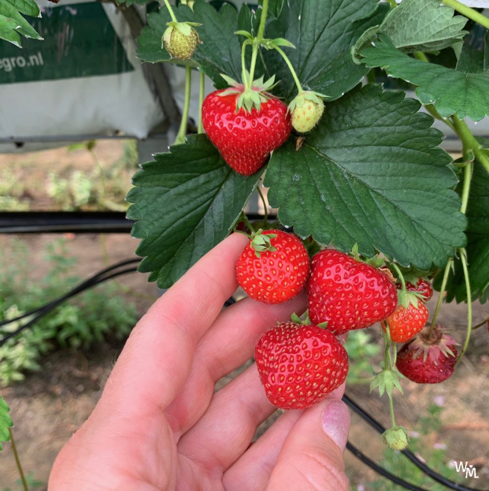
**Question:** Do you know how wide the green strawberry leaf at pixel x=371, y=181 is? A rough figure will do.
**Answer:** 69 millimeters

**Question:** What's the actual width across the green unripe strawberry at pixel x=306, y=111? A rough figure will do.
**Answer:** 13 millimeters

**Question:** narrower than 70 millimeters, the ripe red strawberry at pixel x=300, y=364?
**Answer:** Yes

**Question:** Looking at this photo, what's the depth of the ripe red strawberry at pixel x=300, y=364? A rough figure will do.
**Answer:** 324 millimeters

